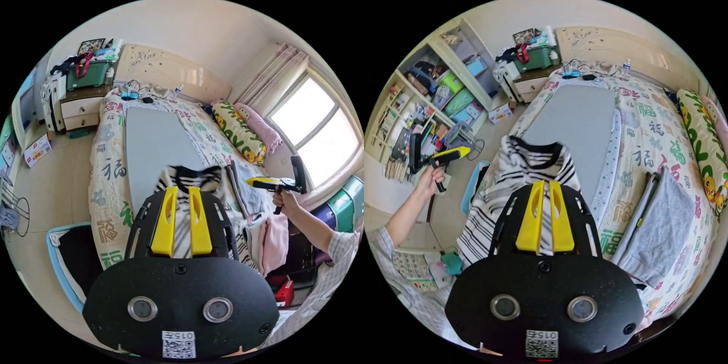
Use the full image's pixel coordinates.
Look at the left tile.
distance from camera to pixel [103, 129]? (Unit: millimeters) Around 471 mm.
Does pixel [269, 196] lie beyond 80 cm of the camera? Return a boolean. True
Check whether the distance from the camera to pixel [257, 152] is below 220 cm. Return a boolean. True
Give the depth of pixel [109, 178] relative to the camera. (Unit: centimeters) Around 37.8 cm.
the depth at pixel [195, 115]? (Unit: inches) Around 40.9 in.
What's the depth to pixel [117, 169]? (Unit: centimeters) Around 40.7 cm.
